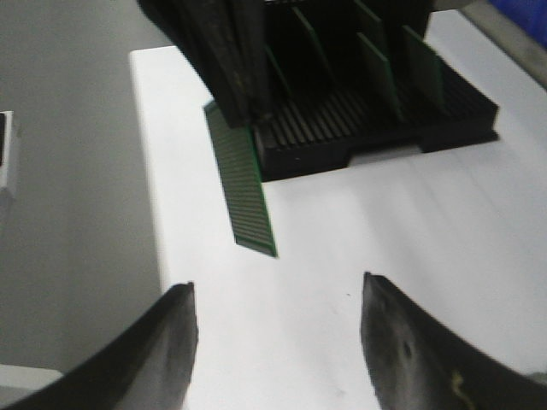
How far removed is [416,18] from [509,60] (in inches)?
5.41

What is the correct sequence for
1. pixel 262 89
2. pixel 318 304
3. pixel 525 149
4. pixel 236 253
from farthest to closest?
pixel 525 149 → pixel 236 253 → pixel 318 304 → pixel 262 89

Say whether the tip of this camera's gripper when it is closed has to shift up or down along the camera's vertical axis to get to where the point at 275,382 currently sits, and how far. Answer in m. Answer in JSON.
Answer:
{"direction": "down", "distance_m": 0.094}

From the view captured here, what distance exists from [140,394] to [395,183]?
1.154ft

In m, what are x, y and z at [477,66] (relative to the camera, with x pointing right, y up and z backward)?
(0.243, 0.157, -0.510)

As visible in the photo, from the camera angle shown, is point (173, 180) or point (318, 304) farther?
point (173, 180)

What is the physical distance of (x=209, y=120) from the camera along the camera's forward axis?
220 mm

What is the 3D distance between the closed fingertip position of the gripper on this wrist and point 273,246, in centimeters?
7.5

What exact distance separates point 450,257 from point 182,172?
256mm

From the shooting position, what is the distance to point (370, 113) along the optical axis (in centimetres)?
43.3

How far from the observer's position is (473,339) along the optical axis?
30.7 centimetres

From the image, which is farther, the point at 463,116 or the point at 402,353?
the point at 463,116

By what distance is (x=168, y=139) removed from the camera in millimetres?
441

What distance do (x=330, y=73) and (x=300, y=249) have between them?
0.746 feet

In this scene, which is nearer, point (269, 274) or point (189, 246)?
point (269, 274)

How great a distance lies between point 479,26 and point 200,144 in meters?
0.413

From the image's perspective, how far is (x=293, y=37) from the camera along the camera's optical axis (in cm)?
48.3

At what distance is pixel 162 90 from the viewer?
1.631 ft

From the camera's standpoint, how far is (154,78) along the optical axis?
51.4 centimetres

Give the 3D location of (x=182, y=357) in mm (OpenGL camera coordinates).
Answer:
(-22, -38, -99)

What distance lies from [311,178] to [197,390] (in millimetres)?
204

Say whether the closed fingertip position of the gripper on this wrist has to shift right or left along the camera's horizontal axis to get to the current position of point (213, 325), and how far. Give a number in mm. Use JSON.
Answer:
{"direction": "left", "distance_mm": 47}

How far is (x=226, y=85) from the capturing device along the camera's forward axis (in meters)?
0.174

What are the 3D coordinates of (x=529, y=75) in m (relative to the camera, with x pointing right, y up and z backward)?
(0.300, 0.143, -0.500)

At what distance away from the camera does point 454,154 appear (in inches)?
16.45

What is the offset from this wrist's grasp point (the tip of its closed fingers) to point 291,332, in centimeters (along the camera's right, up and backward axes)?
(1.0, -6.7, -18.8)

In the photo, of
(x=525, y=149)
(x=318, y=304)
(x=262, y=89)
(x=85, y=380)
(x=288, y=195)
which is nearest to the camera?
(x=85, y=380)
